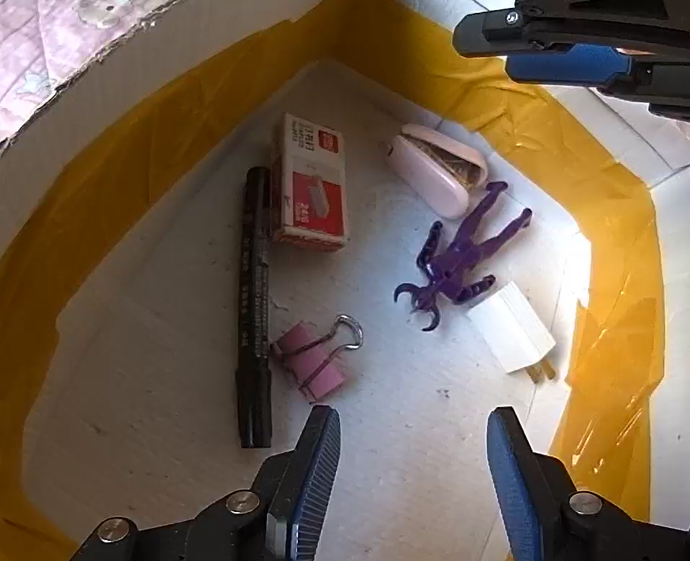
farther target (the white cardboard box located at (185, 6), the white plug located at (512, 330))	white plug
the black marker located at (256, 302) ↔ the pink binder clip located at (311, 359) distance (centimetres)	3.5
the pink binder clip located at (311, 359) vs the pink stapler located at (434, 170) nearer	pink binder clip
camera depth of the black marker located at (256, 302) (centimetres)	19.2
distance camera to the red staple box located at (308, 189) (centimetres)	21.0
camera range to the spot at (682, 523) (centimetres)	10.3
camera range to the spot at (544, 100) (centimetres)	21.4
